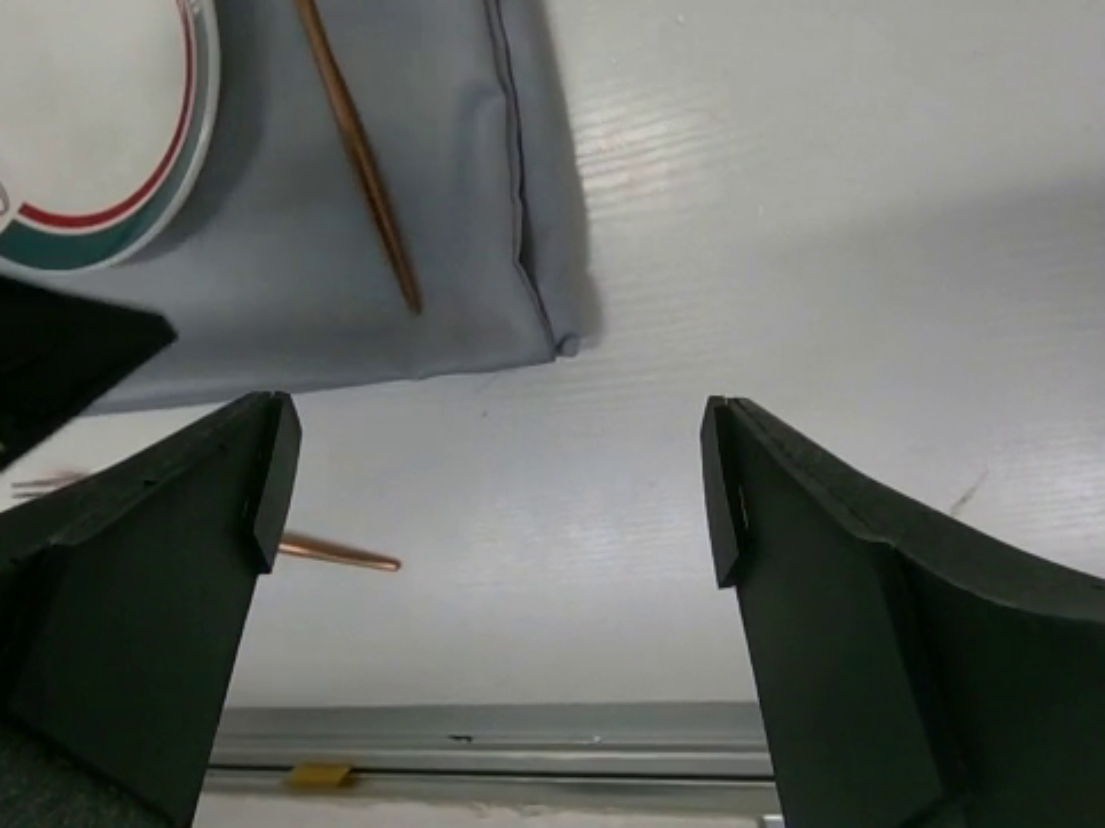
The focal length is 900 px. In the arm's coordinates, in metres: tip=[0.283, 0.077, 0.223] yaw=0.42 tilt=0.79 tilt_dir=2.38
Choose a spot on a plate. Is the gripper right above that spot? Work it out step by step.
Plate: at (49, 37)
Spot straight below the gripper: (717, 269)
Error right in the image: about -0.313 m
Error up in the image: about 0.099 m
Image right, in the arm's axes = (cos(yaw), sin(yaw)) = (cos(0.42), sin(0.42)) = (0.913, 0.408)
Image up, in the arm's axes = (-sin(yaw), cos(yaw)) = (-0.408, 0.913)
Move = error right * image right + error up * image up = -0.313 * (0.913, 0.408) + 0.099 * (-0.408, 0.913) = (-0.326, -0.037) m
Goal = tip + move = (0.283, 0.077) + (-0.326, -0.037) = (-0.043, 0.040) m
Distance to move = sqrt((-0.326)^2 + (-0.037)^2) = 0.328 m
Lined up (within 0.02 m)? 0.328 >= 0.02, so no
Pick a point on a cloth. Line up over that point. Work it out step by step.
Cloth: at (268, 273)
Spot straight below the gripper: (717, 269)
Error right in the image: about -0.197 m
Error up in the image: about -0.009 m
Image right, in the arm's axes = (cos(yaw), sin(yaw)) = (cos(0.42), sin(0.42)) = (0.913, 0.408)
Image up, in the arm's axes = (-sin(yaw), cos(yaw)) = (-0.408, 0.913)
Move = error right * image right + error up * image up = -0.197 * (0.913, 0.408) + (-0.009) * (-0.408, 0.913) = (-0.176, -0.089) m
Goal = tip + move = (0.283, 0.077) + (-0.176, -0.089) = (0.107, -0.012) m
Distance to move = sqrt((-0.176)^2 + (-0.089)^2) = 0.197 m
Lined up before moving (within 0.02 m)? 0.197 >= 0.02, so no
